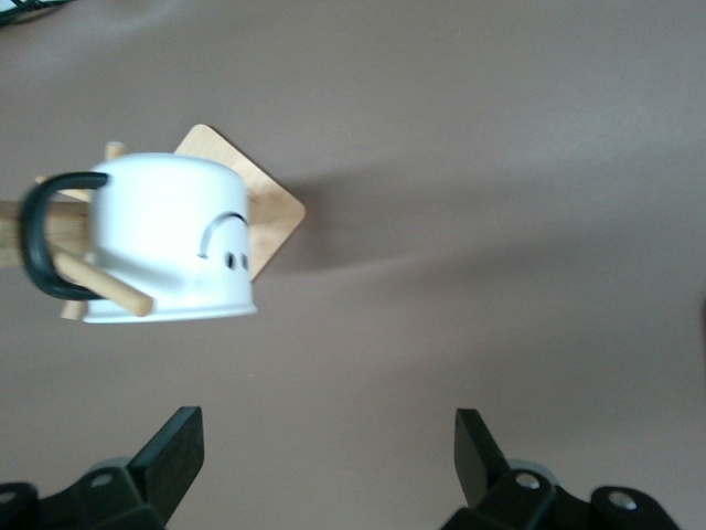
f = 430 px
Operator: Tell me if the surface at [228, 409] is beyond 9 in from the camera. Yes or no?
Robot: Yes
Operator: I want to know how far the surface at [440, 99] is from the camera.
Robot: It's 19.0 in away.
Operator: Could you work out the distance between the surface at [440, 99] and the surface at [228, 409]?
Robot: Roughly 17.8 in in a straight line.
